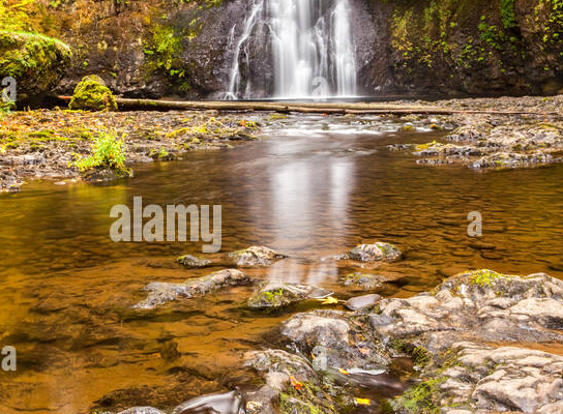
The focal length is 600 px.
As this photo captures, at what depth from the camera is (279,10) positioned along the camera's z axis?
88.3 feet

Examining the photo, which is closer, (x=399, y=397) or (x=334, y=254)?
(x=399, y=397)

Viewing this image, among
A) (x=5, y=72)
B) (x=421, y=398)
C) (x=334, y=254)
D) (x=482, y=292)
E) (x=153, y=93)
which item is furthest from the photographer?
(x=153, y=93)

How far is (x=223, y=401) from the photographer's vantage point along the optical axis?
310cm

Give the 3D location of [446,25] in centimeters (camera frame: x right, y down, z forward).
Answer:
(626, -712, 2680)

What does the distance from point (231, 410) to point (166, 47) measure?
25.0m

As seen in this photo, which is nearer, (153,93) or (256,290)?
(256,290)

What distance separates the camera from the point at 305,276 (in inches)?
217

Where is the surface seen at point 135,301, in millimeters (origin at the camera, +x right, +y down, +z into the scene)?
(-1203, 774, 4669)

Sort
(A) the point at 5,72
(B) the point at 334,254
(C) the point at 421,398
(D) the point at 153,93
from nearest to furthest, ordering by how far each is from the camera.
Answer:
(C) the point at 421,398 → (B) the point at 334,254 → (A) the point at 5,72 → (D) the point at 153,93

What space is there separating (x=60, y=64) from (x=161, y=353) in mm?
17168

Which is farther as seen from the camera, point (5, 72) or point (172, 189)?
point (5, 72)

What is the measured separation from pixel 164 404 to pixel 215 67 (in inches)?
966

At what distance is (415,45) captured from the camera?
2715 centimetres

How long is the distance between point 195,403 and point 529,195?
734cm

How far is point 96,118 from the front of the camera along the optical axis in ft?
57.9

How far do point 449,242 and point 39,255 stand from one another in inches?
170

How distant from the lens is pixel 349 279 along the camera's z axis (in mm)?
5369

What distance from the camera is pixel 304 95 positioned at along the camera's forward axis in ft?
87.2

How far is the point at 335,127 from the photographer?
1862cm

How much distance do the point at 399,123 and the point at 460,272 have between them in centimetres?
1367

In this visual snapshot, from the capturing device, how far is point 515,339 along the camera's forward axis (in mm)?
4040

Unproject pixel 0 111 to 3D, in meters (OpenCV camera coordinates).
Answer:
(-7.85, -2.68, 15.79)
